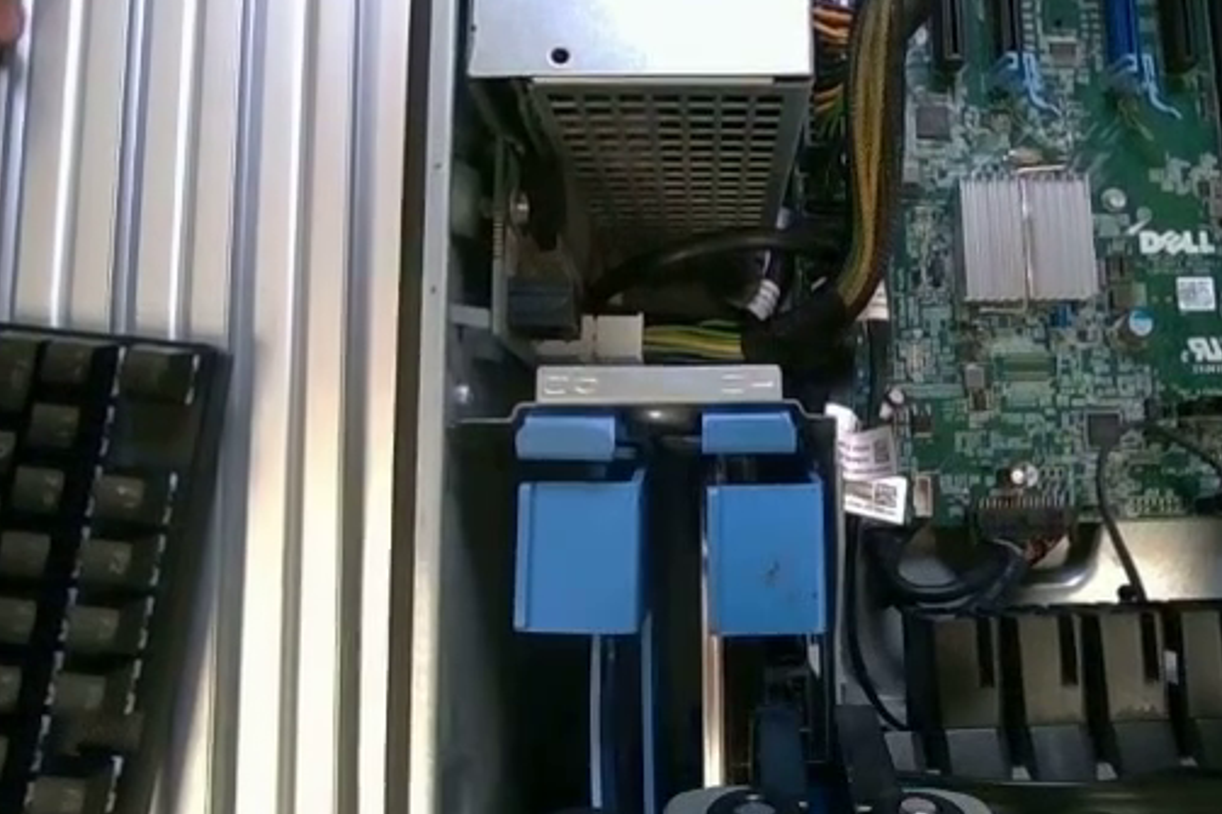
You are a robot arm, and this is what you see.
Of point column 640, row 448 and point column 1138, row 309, point column 1138, row 309 is lower.
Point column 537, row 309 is 0.139 metres above the work surface.
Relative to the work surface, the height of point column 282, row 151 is 0.000 metres.
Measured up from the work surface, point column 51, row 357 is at 0.039 metres.
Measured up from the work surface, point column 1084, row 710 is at 0.089 metres.
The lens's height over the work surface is 0.324 metres.
